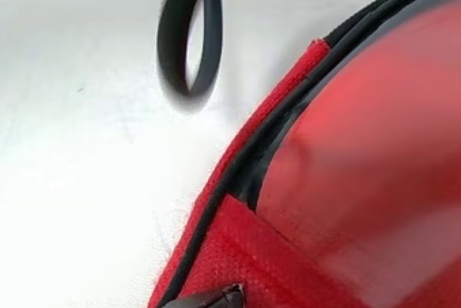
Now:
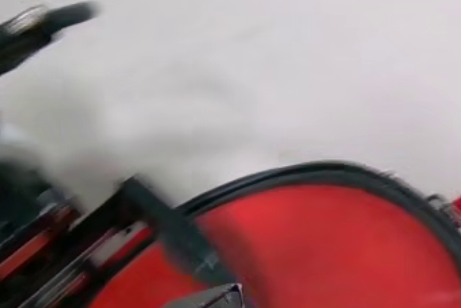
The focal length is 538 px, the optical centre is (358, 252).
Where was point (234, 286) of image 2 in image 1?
on the gripper
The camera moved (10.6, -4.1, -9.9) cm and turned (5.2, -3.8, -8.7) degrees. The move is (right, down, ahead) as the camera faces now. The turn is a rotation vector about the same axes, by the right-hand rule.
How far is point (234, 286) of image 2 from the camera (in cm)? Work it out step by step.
Same point in image 1: it moves with the camera, so can't triangulate
Depth ≈ 10.4 cm
